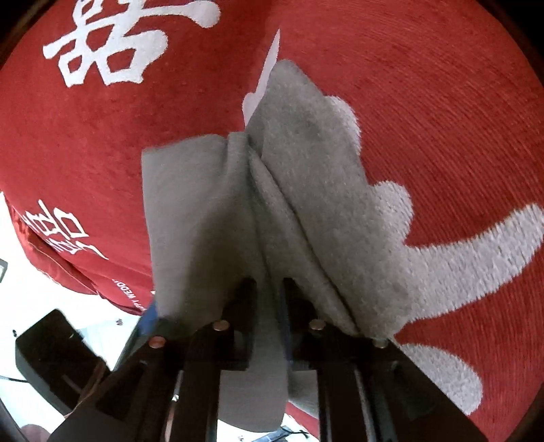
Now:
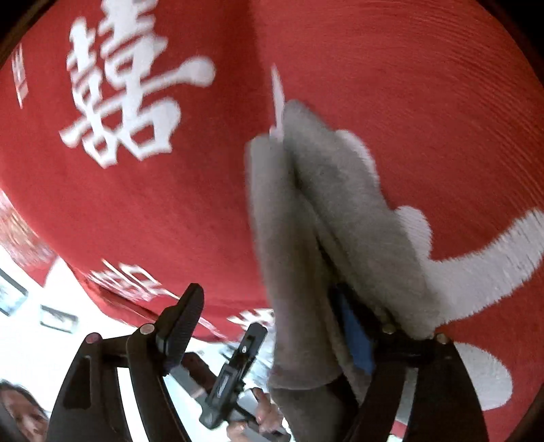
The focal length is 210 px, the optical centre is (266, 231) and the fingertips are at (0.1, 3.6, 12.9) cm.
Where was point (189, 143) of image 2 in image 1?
[162, 79]
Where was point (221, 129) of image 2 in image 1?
[202, 73]
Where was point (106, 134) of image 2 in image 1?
[85, 52]
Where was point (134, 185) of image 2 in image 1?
[89, 113]
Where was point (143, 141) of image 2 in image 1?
[117, 67]
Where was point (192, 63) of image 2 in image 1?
[202, 2]
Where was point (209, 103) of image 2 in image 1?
[200, 44]
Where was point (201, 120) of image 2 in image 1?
[184, 59]
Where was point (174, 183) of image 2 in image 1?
[129, 119]
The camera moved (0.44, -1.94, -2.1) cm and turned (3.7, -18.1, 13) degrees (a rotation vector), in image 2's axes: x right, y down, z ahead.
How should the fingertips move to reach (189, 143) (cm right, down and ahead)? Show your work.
In image 1: (162, 79)
Lens distortion: too large to triangulate
Depth by eye: about 19.8 cm
Right of the camera: about -8.2 cm
Down from the camera: about -9.4 cm
From the fingertips = (right, down, depth) - fingertips = (-8.2, -9.4, 19.8) - (0.1, 3.6, 12.9) = (-8.3, -13.0, 6.9) cm
Would closing now pinch that exact spot? no
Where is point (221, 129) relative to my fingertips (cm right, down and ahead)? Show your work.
In image 1: (202, 73)
Lens distortion: too large to triangulate
Depth by eye: about 20.4 cm
Right of the camera: about -4.9 cm
Down from the camera: about -11.1 cm
From the fingertips = (right, down, depth) - fingertips = (-4.9, -11.1, 20.4) - (0.1, 3.6, 12.9) = (-5.0, -14.7, 7.5) cm
Would closing now pinch that exact spot? no
